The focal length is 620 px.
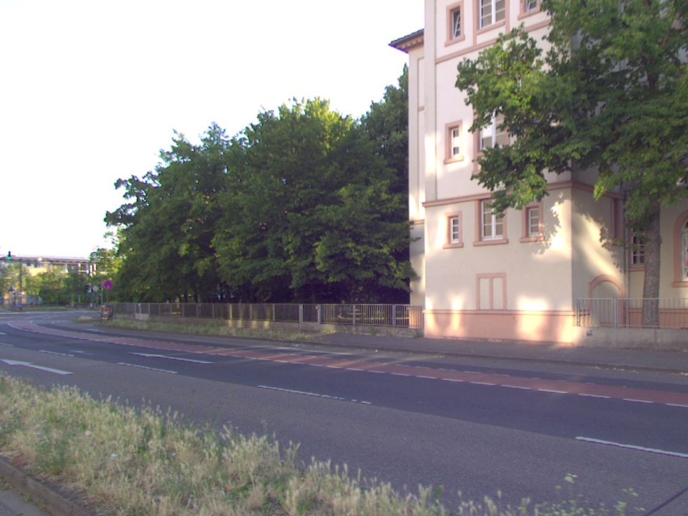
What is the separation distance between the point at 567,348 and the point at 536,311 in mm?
1580

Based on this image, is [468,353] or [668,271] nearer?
[468,353]

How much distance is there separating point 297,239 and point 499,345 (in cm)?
1134

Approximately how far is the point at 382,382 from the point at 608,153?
836 cm

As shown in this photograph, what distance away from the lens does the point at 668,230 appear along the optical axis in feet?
62.5

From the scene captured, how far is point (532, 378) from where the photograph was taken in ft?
38.7

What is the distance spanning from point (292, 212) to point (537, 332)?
15.5m

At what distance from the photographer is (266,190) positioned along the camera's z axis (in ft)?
89.9

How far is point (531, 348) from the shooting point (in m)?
17.6

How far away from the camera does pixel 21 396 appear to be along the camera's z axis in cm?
839

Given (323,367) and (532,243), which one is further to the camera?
(532,243)

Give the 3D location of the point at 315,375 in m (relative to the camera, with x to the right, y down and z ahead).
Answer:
(-0.56, 2.34, 12.68)

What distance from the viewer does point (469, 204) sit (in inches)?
811

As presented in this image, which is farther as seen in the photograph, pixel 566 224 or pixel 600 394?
pixel 566 224

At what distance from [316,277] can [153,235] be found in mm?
11341

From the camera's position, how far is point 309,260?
27477mm

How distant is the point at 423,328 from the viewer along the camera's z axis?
72.2 feet

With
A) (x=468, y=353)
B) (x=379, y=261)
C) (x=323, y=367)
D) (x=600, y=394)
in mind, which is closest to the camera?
(x=600, y=394)

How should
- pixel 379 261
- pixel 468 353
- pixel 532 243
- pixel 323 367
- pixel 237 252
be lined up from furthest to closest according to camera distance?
1. pixel 237 252
2. pixel 379 261
3. pixel 532 243
4. pixel 468 353
5. pixel 323 367

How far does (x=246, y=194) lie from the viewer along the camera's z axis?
3122cm

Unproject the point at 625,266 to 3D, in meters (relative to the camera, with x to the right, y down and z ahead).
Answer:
(9.47, 0.25, 19.89)

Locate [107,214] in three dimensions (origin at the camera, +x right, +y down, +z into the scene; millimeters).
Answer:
(-14634, -2612, 40418)

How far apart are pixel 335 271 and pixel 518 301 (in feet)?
31.9
